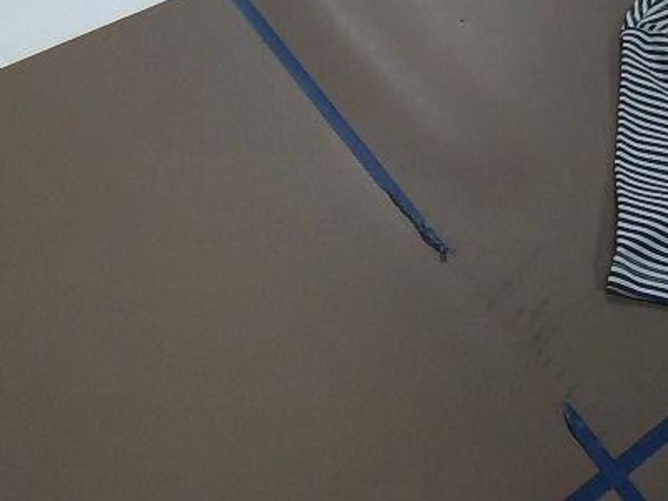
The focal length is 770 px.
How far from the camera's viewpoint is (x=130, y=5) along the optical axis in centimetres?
65.9

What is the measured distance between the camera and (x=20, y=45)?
63.7 centimetres

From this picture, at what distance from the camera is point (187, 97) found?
49.1cm

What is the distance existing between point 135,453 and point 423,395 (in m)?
0.148

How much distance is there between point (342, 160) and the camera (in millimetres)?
474

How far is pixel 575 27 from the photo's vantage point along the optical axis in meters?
0.529

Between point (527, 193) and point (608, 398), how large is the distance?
0.431 feet

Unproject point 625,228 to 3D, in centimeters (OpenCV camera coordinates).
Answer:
(17.4, -1.3, 45.3)

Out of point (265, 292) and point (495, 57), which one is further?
point (495, 57)

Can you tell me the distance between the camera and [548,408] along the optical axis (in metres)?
0.408

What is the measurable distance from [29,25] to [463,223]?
412 millimetres

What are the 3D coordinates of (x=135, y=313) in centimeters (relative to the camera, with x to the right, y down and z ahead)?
(-10.6, 3.4, 42.8)

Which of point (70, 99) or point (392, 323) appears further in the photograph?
point (70, 99)

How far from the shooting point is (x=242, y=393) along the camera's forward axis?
0.409 m

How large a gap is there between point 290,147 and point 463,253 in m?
0.125

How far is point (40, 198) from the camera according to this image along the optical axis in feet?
1.502

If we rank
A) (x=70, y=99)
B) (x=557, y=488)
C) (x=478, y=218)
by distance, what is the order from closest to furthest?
(x=557, y=488) < (x=478, y=218) < (x=70, y=99)

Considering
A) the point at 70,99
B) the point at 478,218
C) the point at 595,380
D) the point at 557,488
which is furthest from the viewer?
the point at 70,99

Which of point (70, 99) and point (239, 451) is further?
point (70, 99)

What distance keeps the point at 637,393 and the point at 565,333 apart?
49 mm

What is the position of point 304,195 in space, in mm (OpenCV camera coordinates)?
(-18, -33, 462)

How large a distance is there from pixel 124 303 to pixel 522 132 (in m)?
0.262

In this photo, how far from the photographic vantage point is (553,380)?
415 millimetres
